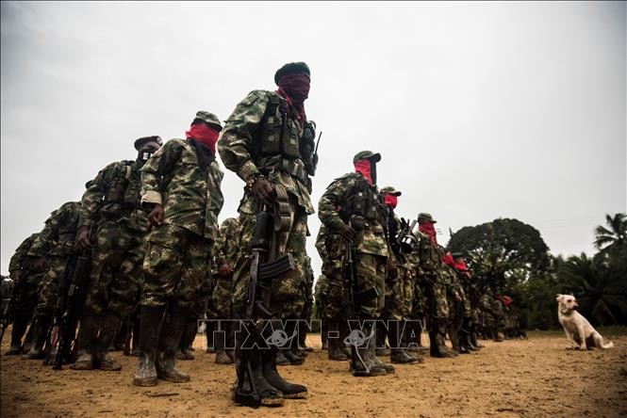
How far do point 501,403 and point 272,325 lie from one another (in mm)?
1945

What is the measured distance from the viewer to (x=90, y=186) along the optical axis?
5047 millimetres

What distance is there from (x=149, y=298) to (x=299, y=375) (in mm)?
2009

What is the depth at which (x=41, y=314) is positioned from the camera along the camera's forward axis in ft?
18.9

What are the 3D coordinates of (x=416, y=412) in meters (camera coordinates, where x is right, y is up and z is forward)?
(0.74, -1.48, 2.58)

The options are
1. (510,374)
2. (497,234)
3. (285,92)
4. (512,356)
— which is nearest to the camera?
(285,92)

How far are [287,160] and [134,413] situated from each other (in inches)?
89.6

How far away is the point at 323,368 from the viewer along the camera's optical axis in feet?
17.0

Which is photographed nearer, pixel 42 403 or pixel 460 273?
pixel 42 403

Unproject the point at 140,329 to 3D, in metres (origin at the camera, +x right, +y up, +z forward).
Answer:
(-1.71, -1.20, 3.54)

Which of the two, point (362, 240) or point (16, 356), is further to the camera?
point (16, 356)

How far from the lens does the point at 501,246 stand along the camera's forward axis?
1511 inches

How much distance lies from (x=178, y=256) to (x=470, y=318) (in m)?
8.82

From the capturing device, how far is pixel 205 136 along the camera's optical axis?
14.1ft

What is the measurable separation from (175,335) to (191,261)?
0.80 meters

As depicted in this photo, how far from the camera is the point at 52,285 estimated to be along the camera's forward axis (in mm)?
5824

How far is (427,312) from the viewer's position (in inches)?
300

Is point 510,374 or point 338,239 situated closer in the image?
point 510,374

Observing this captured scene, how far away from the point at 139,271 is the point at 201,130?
209cm

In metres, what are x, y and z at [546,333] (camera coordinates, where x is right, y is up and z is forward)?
(11.80, -6.33, 18.05)

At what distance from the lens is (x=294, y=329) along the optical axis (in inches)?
132

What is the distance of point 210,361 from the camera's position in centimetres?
618

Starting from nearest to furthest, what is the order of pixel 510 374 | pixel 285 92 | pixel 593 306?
1. pixel 285 92
2. pixel 510 374
3. pixel 593 306
